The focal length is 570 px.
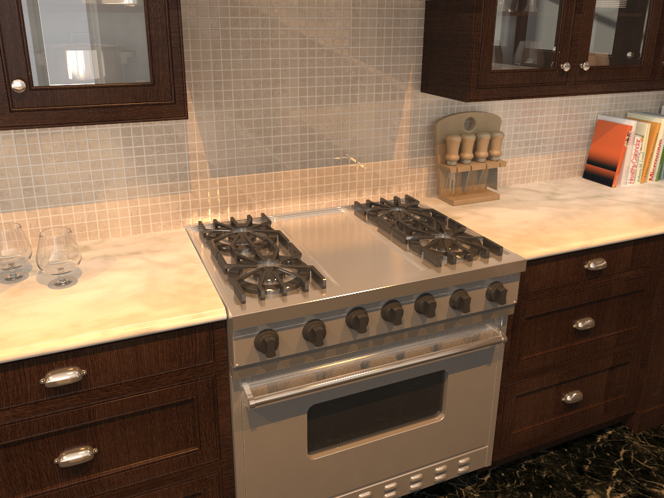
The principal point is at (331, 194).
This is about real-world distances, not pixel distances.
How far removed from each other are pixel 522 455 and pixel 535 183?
112 centimetres

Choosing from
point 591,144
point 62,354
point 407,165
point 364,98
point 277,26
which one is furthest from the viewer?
point 591,144

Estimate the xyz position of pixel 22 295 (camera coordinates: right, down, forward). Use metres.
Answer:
(-0.81, 0.26, 1.50)

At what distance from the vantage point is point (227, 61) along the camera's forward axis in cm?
188

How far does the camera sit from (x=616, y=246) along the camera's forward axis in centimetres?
199

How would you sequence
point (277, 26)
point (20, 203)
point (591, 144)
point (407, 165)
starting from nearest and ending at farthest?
point (20, 203) < point (277, 26) < point (407, 165) < point (591, 144)

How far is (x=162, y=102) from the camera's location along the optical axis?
155cm

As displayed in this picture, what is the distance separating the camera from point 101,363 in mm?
1370

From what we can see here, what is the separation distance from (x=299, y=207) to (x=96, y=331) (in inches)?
37.3

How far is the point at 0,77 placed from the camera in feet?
4.55

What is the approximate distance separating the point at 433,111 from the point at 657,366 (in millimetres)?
1351

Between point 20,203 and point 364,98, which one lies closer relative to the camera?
point 20,203

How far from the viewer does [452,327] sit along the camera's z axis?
1.73m

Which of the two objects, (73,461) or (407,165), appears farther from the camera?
(407,165)

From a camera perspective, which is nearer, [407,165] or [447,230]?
[447,230]

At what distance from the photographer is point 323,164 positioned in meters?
2.13

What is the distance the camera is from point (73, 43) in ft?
4.70

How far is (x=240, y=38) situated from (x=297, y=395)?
1.13m

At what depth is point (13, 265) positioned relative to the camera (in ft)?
5.07

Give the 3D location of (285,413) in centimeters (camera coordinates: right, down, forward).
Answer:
(-13, 61, 161)

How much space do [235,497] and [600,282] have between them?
1393mm

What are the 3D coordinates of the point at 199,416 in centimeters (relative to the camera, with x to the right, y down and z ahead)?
(-35, 59, 152)

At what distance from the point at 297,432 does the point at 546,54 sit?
151cm
